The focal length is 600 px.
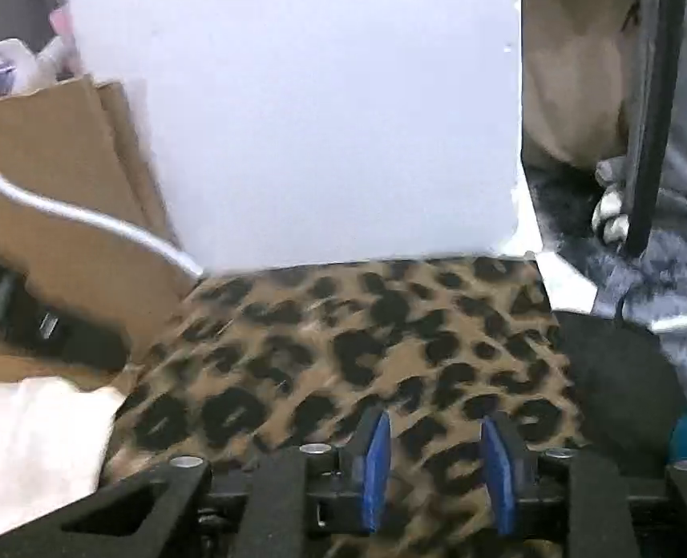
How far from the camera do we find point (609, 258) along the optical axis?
44.1 centimetres

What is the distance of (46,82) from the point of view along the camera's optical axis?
34.8 centimetres

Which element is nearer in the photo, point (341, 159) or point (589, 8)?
point (341, 159)

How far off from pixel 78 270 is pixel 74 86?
12.5 cm

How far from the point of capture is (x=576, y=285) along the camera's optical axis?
1.077ft

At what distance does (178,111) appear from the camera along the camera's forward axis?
0.294 metres

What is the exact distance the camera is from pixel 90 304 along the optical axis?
0.374m

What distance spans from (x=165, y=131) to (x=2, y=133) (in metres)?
0.106

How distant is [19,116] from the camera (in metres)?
0.290

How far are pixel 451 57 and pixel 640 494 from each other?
23.0 cm

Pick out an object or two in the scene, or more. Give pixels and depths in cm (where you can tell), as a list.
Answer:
- leopard-print garment [351,357]
- black garment [616,373]: 24.9 cm

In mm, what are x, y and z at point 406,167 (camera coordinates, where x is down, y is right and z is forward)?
(-56, 31, 295)

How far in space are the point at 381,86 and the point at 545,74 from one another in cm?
30.9

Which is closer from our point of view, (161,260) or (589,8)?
(161,260)

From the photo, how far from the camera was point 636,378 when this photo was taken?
9.86 inches

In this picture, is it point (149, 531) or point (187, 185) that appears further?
point (187, 185)

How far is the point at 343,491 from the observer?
3.60 inches

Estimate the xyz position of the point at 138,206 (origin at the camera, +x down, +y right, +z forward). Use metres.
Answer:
(-0.040, -0.116, 0.317)
